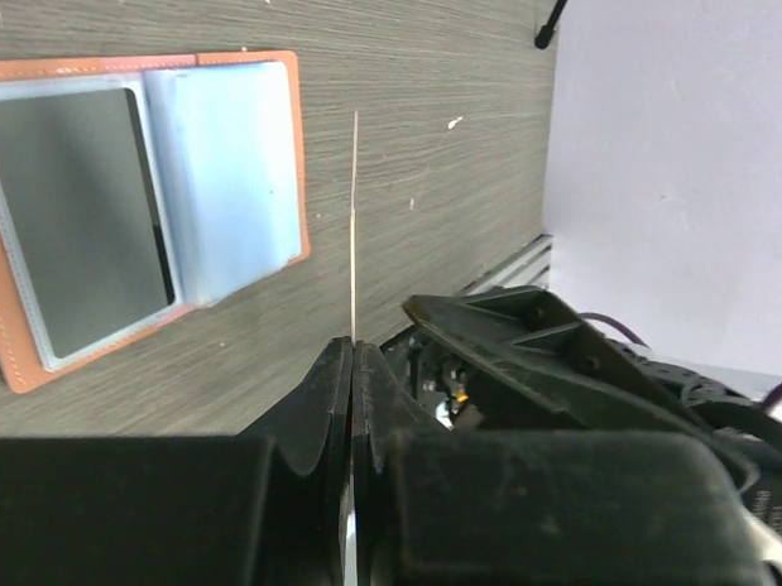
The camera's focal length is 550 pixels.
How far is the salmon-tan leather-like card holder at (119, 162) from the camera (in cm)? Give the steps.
Physical size ≈ 10.6 cm
Opposite edges: (88, 58), (97, 356)
Size in the image = √((97 - 88)² + (356 - 58)²) = 298 px
Depth = focal length · physical size / size in the image = 550 · 10.6 / 298 = 19.6 cm
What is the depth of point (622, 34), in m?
0.633
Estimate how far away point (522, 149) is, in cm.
59.6
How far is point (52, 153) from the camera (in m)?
0.177
